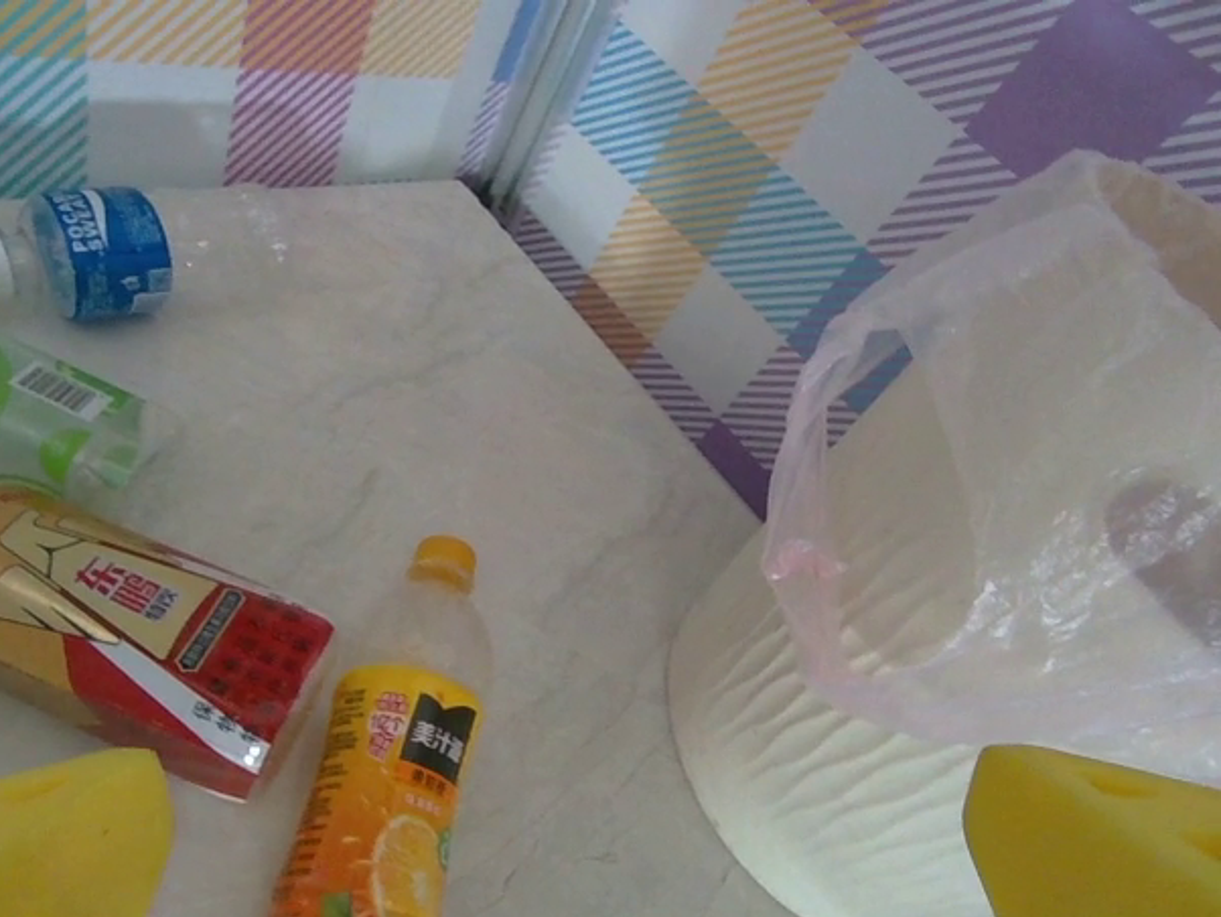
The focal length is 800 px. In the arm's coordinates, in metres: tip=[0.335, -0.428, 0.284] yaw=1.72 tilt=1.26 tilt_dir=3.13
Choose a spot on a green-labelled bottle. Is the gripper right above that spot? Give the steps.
Green-labelled bottle: pixel (15, 406)
Going straight down, the gripper lands: below the image
Error right in the image ~ -0.146 m
Error up in the image ~ 0.203 m
Image right, in the arm's axes = (cos(yaw), sin(yaw)) = (cos(1.72), sin(1.72)) = (-0.149, 0.989)
Image up, in the arm's axes = (-sin(yaw), cos(yaw)) = (-0.989, -0.149)
Move = error right * image right + error up * image up = -0.146 * (-0.149, 0.989) + 0.203 * (-0.989, -0.149) = (-0.179, -0.175) m
Target = tip + move = (0.335, -0.428) + (-0.179, -0.175) = (0.156, -0.603) m
Length of the move = sqrt((-0.179)**2 + (-0.175)**2) = 0.250 m
Lined up (within 0.02 m)? 0.250 >= 0.02, so no
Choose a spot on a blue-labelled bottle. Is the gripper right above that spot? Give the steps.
Blue-labelled bottle: pixel (96, 254)
Going straight down, the gripper lands: below the image
Error right in the image ~ -0.156 m
Error up in the image ~ 0.311 m
Image right, in the arm's axes = (cos(yaw), sin(yaw)) = (cos(1.72), sin(1.72)) = (-0.149, 0.989)
Image up, in the arm's axes = (-sin(yaw), cos(yaw)) = (-0.989, -0.149)
Move = error right * image right + error up * image up = -0.156 * (-0.149, 0.989) + 0.311 * (-0.989, -0.149) = (-0.284, -0.201) m
Target = tip + move = (0.335, -0.428) + (-0.284, -0.201) = (0.051, -0.629) m
Length of the move = sqrt((-0.284)**2 + (-0.201)**2) = 0.348 m
Lined up (within 0.02 m)? 0.348 >= 0.02, so no
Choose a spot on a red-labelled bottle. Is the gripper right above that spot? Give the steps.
Red-labelled bottle: pixel (116, 629)
Going straight down, the gripper lands: below the image
Error right in the image ~ -0.078 m
Error up in the image ~ 0.116 m
Image right, in the arm's axes = (cos(yaw), sin(yaw)) = (cos(1.72), sin(1.72)) = (-0.149, 0.989)
Image up, in the arm's axes = (-sin(yaw), cos(yaw)) = (-0.989, -0.149)
Move = error right * image right + error up * image up = -0.078 * (-0.149, 0.989) + 0.116 * (-0.989, -0.149) = (-0.103, -0.094) m
Target = tip + move = (0.335, -0.428) + (-0.103, -0.094) = (0.232, -0.522) m
Length of the move = sqrt((-0.103)**2 + (-0.094)**2) = 0.139 m
Lined up (within 0.02 m)? 0.139 >= 0.02, so no
